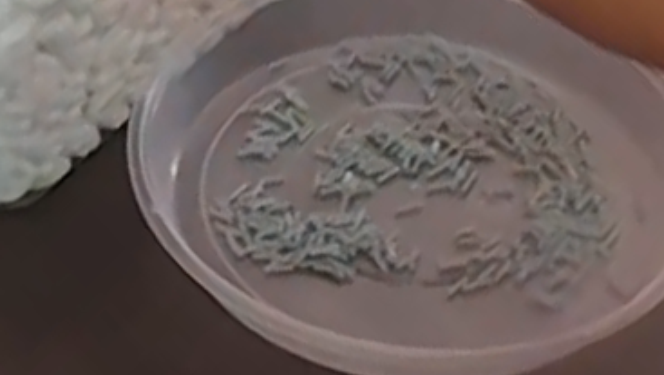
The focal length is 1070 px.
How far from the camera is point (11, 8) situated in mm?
393

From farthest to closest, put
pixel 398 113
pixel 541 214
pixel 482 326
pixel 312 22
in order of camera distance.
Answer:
pixel 312 22
pixel 398 113
pixel 541 214
pixel 482 326

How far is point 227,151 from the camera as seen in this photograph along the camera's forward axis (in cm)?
48.2

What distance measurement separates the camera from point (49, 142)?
0.446 metres

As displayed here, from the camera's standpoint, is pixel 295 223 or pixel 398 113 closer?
pixel 295 223

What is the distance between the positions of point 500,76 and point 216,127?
0.142m

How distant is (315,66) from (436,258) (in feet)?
0.425

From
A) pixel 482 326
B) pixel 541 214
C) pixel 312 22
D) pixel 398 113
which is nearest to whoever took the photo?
pixel 482 326

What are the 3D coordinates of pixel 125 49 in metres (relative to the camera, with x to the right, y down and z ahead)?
(-0.089, -0.059, 0.461)

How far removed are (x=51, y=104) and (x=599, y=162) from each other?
0.239 metres

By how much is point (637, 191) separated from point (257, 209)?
163 millimetres

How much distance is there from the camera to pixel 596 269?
43.7cm

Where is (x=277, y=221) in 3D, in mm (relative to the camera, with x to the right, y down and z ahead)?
(-23, 14, 451)

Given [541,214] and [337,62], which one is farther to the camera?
[337,62]

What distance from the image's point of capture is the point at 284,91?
0.511 meters

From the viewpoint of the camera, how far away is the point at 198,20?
1.678ft

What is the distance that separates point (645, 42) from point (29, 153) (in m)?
0.253

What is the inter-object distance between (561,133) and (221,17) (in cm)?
17.5

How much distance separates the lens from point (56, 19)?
0.413 metres

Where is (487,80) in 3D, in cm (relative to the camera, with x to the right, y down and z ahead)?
(7.6, -5.2, 52.3)

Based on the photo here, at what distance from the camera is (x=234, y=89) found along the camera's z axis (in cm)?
51.0

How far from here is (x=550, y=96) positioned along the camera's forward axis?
1.687 feet

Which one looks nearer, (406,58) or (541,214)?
(541,214)
